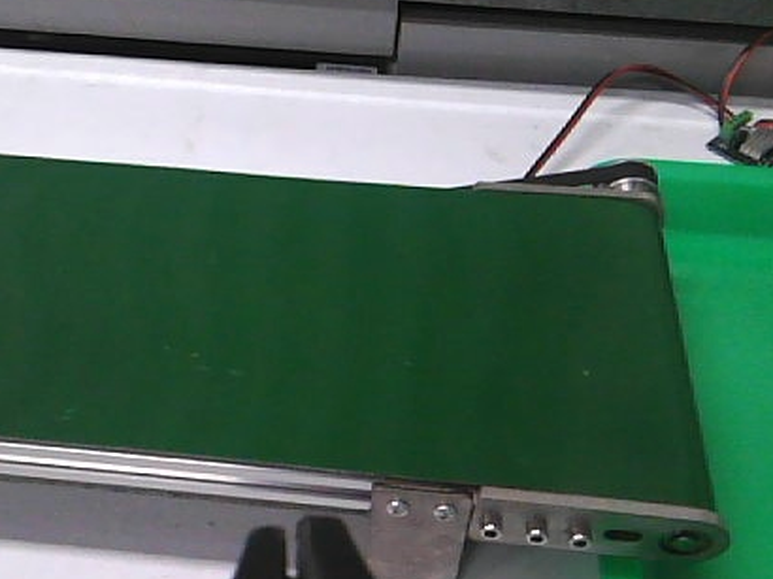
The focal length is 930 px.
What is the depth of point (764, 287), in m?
0.445
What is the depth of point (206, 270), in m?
0.365
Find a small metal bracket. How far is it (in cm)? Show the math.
Position in the image: (419, 523)
Edge pixels: (372, 533), (464, 540)
Size in pixels = √((464 - 372)² + (540 - 533)²) = 92 px
Actual size ≈ 3.1 cm
Distance from the camera = focal length · actual size / size in pixels = 930 · 3.1 / 92 = 31.3 cm
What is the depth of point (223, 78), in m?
0.564
